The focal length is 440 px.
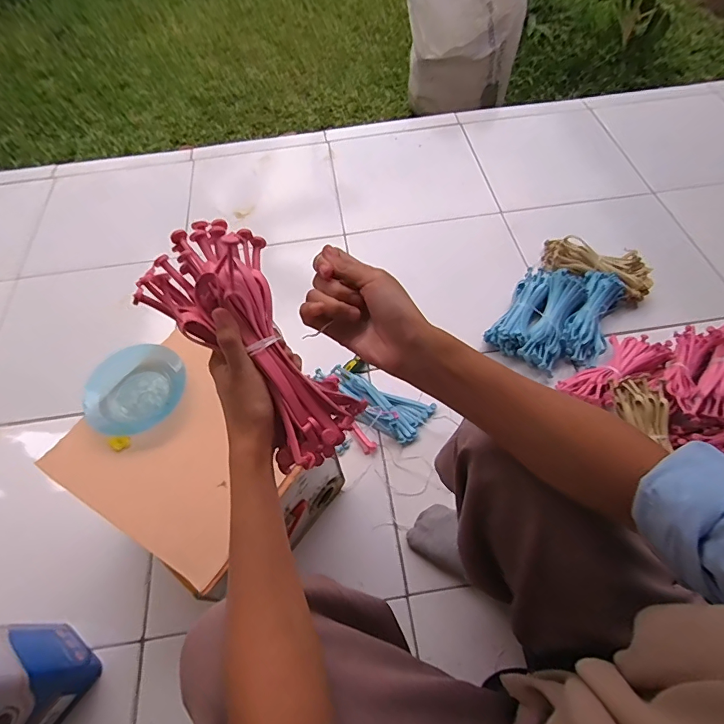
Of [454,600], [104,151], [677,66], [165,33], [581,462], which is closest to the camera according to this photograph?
[581,462]

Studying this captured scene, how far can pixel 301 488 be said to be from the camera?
1.955 feet

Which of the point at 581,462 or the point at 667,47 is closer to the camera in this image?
the point at 581,462

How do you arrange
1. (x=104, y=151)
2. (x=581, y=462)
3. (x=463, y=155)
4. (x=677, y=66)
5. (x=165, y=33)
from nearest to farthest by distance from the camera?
(x=581, y=462) → (x=463, y=155) → (x=104, y=151) → (x=677, y=66) → (x=165, y=33)

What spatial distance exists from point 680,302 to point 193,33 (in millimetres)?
2321

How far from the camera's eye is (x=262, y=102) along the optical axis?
1775 millimetres

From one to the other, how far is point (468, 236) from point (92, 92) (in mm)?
1787

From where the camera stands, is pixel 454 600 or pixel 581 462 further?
pixel 454 600

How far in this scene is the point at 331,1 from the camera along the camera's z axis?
2187 mm

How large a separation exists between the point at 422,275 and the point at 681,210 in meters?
0.641

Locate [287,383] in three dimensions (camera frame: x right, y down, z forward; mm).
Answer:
(-59, 17, 348)

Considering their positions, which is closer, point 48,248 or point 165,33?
point 48,248

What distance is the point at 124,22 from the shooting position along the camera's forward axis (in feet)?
6.913

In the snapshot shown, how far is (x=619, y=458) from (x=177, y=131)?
1906mm

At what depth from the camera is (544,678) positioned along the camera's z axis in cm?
39.0

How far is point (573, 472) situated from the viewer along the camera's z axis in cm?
32.6

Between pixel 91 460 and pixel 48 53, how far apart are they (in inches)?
91.04

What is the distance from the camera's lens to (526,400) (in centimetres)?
32.3

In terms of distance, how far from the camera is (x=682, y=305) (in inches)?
49.03

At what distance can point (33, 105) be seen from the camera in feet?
5.773

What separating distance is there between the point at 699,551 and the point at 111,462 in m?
0.571

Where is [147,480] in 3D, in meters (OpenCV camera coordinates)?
(-0.257, 0.142, 0.523)

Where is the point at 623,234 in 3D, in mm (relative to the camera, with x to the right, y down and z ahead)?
(696, -340, 1164)
